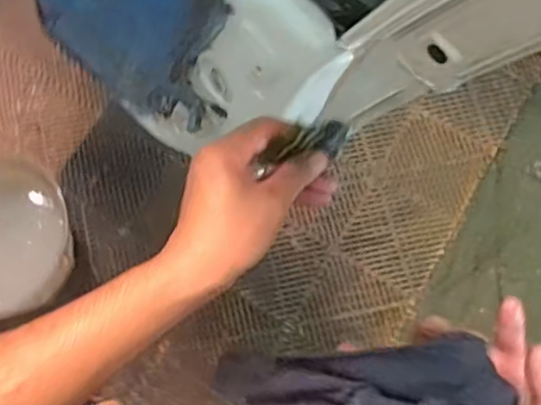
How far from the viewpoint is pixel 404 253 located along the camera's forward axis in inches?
57.90

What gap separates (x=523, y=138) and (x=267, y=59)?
108.2 centimetres

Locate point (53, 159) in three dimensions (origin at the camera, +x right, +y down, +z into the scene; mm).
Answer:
(-496, -96, 1398)

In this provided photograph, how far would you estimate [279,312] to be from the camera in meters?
1.389

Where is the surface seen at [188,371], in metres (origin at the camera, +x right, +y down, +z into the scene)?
(-0.171, 0.342, 1.317)

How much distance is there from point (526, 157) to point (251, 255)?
1.258 metres

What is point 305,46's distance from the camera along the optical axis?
1.794 ft

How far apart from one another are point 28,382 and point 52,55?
118.2 centimetres

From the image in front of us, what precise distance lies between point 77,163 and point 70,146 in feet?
0.166

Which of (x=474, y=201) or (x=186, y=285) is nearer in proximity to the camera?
(x=186, y=285)

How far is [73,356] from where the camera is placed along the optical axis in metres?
0.375

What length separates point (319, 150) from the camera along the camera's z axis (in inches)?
18.26

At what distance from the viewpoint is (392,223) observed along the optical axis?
148.3cm

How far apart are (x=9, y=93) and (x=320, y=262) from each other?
31.26 inches

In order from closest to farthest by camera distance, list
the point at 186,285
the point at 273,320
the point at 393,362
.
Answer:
the point at 186,285, the point at 393,362, the point at 273,320

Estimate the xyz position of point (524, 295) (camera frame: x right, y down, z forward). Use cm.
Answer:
(51.0, 18.7, 148.4)

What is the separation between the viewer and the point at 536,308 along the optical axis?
1.486m

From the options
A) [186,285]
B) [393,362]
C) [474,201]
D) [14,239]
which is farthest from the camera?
[474,201]

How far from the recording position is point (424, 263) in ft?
4.833

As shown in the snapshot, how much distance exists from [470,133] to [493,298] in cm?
35.6

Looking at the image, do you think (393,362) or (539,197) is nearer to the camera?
(393,362)

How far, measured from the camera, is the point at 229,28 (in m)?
0.617

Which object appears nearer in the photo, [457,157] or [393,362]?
[393,362]
